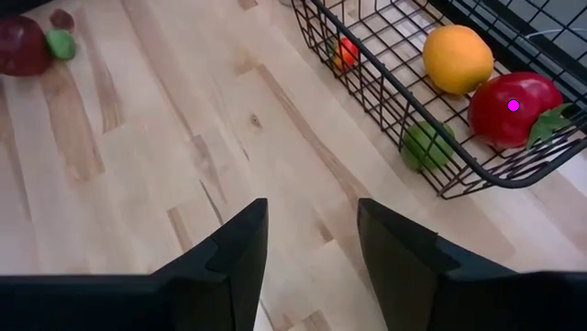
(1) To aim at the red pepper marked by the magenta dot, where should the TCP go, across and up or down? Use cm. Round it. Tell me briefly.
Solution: That's 18 cm to the right and 1 cm up.
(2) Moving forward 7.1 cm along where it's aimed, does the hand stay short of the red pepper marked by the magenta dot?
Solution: yes
